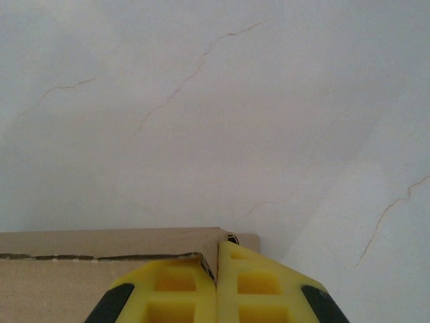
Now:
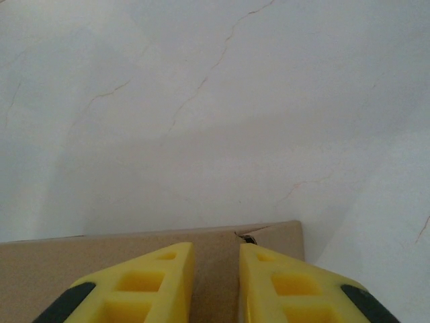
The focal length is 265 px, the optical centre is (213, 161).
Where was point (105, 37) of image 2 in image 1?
[72, 27]
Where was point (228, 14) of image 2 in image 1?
[207, 31]
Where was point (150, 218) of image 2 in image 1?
[103, 225]
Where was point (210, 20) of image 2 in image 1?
[189, 33]
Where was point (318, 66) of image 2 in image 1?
[287, 96]
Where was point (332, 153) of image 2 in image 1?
[292, 178]
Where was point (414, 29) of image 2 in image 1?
[367, 78]
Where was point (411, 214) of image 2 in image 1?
[354, 239]
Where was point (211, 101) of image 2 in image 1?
[181, 112]
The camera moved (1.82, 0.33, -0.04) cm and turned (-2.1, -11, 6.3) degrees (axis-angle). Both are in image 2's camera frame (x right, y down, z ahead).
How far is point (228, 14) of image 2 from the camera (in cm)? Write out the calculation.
In image 1: (207, 31)
Lens distortion: small
With the camera's turn undone = (207, 31) rotated by (2.1, 11, -6.3) degrees = (243, 16)
Shift in x = 243 - 228 = 15 px
Pixels from centre = 243 - 213 = 30 px
Depth = (focal length * move right - pixels from centre * move ahead) / shift = (265 * 1.82 - 30 * (-0.04)) / 15 = (482.3 - (-1.2)) / 15 = 483.5 / 15 = 32.2 cm
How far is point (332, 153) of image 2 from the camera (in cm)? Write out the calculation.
In image 1: (292, 178)
Lens distortion: small
With the camera's turn undone = (292, 178) rotated by (2.1, 11, -6.3) degrees = (352, 157)
Shift in x = 352 - 332 = 20 px
Pixels from centre = 352 - 213 = 139 px
Depth = (focal length * move right - pixels from centre * move ahead) / shift = (265 * 1.82 - 139 * (-0.04)) / 20 = (482.3 - (-5.56)) / 20 = 487.86 / 20 = 24.4 cm
